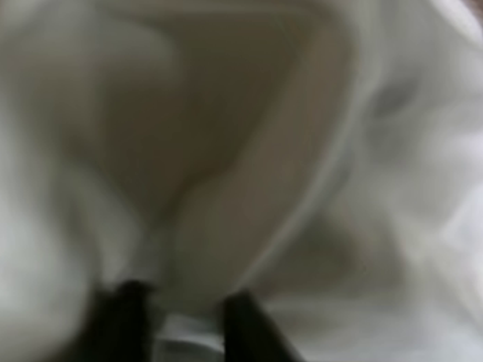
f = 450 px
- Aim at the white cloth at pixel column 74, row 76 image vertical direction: up
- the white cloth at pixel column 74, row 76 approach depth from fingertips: 13 mm
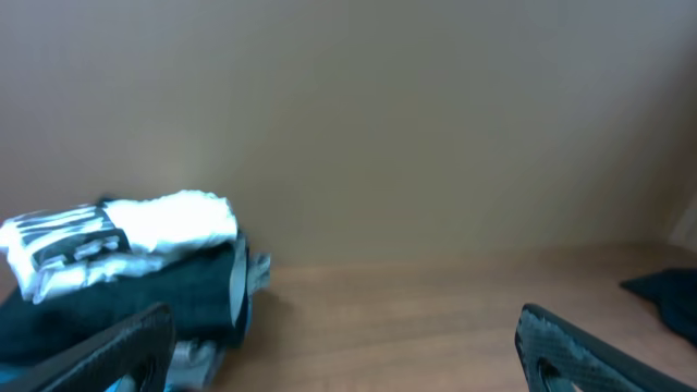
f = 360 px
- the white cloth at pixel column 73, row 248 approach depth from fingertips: 222 mm
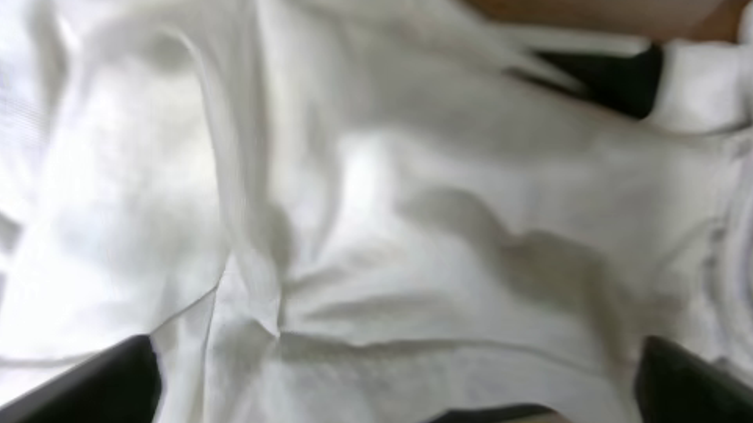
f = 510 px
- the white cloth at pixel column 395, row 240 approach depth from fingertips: 47 mm
